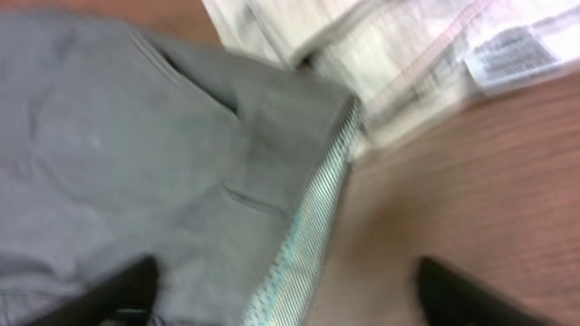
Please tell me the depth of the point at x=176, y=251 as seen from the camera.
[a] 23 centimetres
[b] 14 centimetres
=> a
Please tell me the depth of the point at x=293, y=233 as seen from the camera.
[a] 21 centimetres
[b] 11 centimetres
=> a
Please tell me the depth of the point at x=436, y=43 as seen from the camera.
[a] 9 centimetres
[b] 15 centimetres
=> b
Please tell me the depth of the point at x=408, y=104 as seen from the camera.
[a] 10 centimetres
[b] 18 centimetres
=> b
